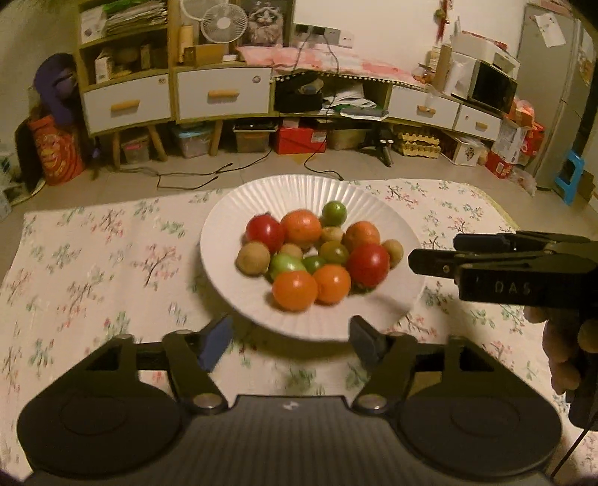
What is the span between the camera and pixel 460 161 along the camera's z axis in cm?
137.9

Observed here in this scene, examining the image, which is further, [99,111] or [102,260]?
[99,111]

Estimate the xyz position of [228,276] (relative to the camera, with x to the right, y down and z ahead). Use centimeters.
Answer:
(-4.9, 1.6, 21.6)

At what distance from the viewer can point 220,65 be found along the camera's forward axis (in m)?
0.833

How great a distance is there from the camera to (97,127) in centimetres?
82.6

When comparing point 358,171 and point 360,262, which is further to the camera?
point 358,171

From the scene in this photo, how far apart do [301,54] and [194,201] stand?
966 mm

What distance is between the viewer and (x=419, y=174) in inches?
47.56

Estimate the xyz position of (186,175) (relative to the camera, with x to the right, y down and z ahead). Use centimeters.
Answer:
(-40.6, -31.4, 100.1)

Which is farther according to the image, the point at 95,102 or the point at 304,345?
the point at 95,102

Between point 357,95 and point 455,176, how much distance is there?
0.687m

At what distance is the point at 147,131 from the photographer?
0.969 m

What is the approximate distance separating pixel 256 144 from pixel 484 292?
1160 mm

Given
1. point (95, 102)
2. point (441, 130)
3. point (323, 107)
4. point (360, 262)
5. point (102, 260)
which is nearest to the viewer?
point (360, 262)

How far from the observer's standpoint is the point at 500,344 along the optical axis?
21.6 centimetres

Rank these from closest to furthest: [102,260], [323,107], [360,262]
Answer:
1. [360,262]
2. [102,260]
3. [323,107]

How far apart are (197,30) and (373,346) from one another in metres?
1.279

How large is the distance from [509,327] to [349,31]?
1.438m

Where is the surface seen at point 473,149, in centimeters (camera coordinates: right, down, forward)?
(111.7, -65.0, 134.1)

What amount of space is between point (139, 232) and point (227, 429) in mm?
291

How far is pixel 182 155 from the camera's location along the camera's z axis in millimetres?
1107

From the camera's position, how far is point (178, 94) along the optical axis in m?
0.860

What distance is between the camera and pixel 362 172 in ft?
3.716
